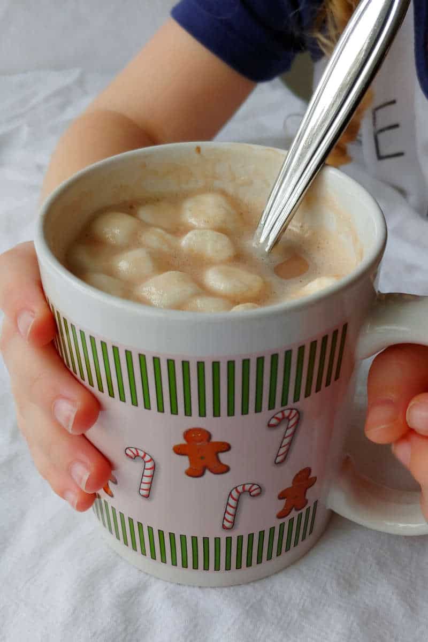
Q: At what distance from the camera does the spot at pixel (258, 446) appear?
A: 26.3 centimeters or so.
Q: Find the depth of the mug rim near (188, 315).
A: The mug rim near (188, 315) sits about 23.8 centimeters away.
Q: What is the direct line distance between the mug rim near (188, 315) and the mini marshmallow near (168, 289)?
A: Best guess: 3.4 centimeters.
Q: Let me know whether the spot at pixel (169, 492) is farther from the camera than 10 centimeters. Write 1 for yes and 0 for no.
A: 1
